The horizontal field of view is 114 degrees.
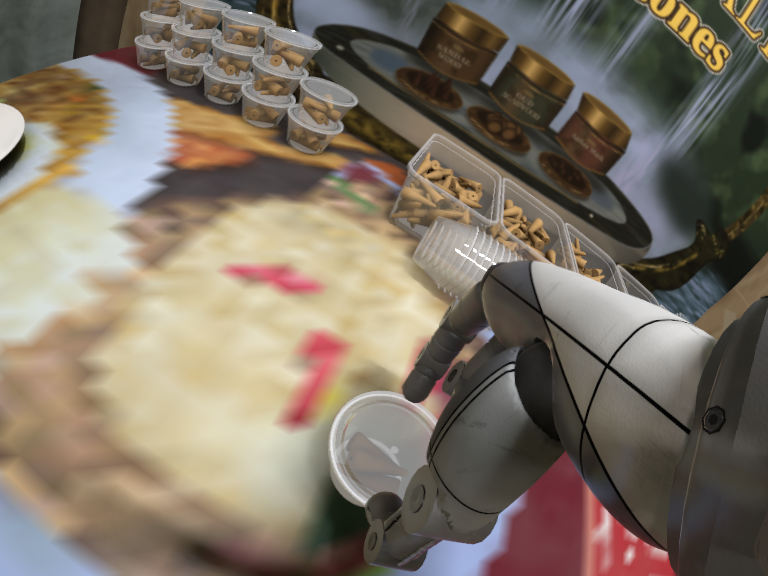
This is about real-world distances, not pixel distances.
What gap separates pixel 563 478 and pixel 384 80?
0.478m

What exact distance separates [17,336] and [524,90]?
0.526m

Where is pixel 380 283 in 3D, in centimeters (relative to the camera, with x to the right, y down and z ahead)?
(-0.3, -0.4, 31.4)

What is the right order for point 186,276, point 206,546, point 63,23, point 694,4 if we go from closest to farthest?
point 206,546 < point 186,276 < point 694,4 < point 63,23

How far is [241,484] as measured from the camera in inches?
6.46

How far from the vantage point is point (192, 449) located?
0.164 meters

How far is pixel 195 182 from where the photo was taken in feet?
0.955

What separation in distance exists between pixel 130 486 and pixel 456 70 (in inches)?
19.61

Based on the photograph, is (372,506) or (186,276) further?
(186,276)

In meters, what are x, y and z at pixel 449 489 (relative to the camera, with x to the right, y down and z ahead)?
(0.017, 0.051, 0.088)

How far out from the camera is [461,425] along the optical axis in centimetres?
8.6

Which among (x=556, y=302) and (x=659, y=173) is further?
(x=659, y=173)

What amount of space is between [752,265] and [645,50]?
1.231 feet

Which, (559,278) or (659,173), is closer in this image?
(559,278)

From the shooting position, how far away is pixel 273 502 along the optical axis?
0.165m

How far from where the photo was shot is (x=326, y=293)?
27.9 centimetres

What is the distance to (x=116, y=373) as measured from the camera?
0.546 feet

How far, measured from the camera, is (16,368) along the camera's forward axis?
5.25 inches

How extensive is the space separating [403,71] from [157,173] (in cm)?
31.7

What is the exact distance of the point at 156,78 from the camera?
1.247ft

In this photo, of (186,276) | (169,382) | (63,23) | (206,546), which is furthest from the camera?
(63,23)

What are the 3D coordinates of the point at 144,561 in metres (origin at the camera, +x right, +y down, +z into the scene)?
(-0.106, 0.121, 0.116)

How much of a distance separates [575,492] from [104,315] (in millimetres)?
357
